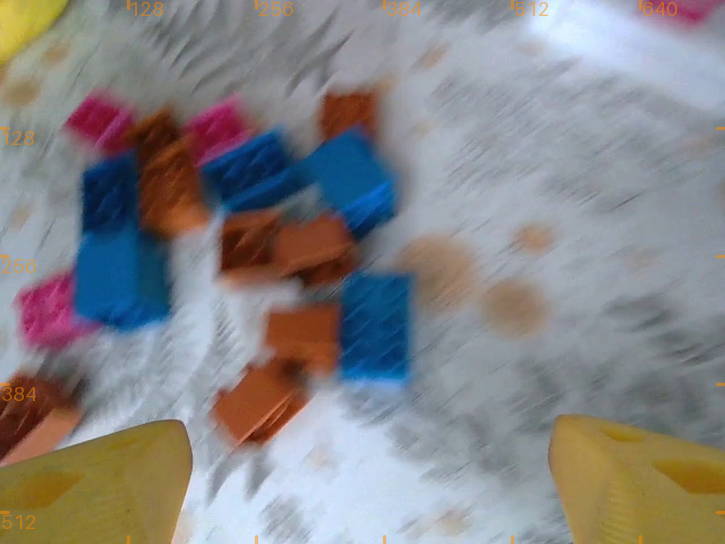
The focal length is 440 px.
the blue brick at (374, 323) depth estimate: 20 cm
